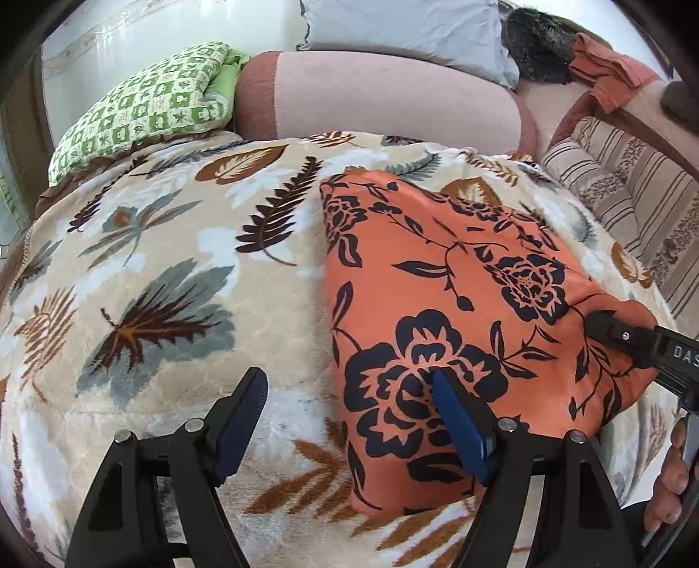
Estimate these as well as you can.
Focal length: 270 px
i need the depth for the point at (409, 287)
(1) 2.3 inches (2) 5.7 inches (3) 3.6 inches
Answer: 2
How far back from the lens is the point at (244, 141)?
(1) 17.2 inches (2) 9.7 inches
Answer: 1
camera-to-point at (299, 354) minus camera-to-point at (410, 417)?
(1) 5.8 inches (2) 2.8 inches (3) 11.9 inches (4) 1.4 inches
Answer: 2
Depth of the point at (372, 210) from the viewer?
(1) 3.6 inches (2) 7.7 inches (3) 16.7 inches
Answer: 2
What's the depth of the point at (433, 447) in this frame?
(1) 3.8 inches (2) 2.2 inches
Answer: 1
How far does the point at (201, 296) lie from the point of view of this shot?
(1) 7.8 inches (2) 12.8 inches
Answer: 1
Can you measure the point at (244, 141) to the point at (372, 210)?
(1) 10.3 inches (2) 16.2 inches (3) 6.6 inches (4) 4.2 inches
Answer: 2
